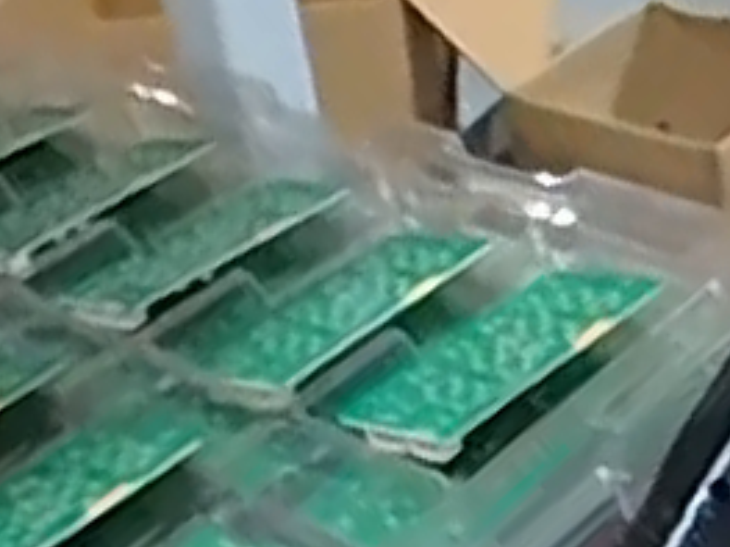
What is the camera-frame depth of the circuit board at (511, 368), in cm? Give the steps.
Edges: (385, 450), (610, 270)
True span across the line of sight ≈ 8.3 cm
Span in pixels = √((610 − 385)² + (450 − 270)²) = 288 px
Focal length ≈ 1770 px
Distance from the camera = focal length × true span ÷ span in pixels = 1770 × 8.3 ÷ 288 = 51.0 cm
